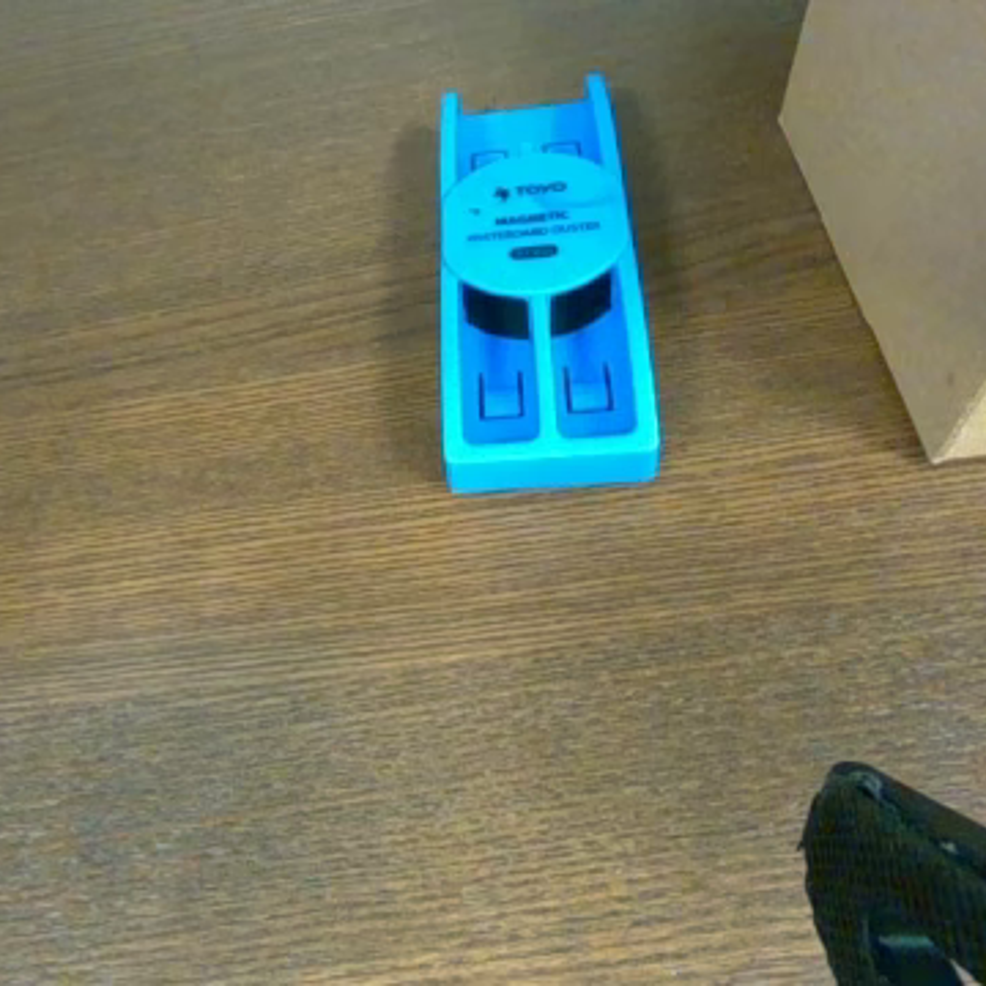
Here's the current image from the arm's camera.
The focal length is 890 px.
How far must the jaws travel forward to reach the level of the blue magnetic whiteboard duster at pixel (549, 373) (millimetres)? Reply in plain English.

The axial distance from the jaws to the blue magnetic whiteboard duster at pixel (549, 373) is 142mm.

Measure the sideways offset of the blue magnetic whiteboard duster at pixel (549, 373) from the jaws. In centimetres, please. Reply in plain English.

The lateral shift required before the jaws line up with the blue magnetic whiteboard duster at pixel (549, 373) is 4.3cm right.

